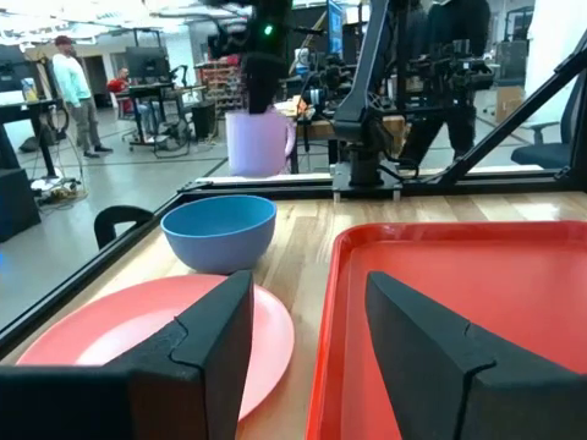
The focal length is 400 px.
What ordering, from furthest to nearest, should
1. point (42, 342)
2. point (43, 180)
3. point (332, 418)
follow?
point (43, 180), point (42, 342), point (332, 418)

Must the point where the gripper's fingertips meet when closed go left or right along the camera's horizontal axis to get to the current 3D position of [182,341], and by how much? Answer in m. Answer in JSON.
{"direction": "left", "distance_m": 0.025}

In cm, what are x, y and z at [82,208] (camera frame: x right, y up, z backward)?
(-199.0, 11.0, -364.2)

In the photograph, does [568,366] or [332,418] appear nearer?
[332,418]

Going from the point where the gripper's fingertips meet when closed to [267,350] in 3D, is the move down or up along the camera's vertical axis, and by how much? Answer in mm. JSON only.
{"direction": "down", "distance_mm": 103}

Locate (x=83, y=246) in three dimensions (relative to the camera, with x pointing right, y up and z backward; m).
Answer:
(-1.526, -0.190, -2.806)

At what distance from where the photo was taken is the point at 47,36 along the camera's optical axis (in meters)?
4.445

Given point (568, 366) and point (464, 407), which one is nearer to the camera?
point (464, 407)

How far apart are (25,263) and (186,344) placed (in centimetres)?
314.5

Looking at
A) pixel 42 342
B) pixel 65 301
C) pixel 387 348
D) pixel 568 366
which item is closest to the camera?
pixel 387 348

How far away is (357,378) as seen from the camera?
0.327 m

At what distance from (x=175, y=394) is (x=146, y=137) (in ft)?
18.938

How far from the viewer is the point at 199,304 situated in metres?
0.083

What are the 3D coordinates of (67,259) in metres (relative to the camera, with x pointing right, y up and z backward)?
(-1.542, -0.271, -2.628)

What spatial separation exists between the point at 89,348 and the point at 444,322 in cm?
40.8

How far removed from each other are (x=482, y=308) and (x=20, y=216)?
12.065 feet

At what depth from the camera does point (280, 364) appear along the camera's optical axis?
1.138 feet

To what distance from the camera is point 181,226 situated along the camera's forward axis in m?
0.569

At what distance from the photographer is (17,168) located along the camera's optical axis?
339.4 centimetres

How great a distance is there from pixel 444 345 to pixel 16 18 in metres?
5.630

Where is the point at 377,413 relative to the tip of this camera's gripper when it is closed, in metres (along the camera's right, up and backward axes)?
(0.055, -0.123, -0.182)

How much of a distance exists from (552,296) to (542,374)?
422mm

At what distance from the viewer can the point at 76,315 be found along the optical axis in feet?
1.339

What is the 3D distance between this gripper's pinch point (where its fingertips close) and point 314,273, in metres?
0.395

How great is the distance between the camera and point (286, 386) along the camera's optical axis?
0.327 m

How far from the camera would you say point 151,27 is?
15.946 ft

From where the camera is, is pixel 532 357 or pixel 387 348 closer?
pixel 532 357
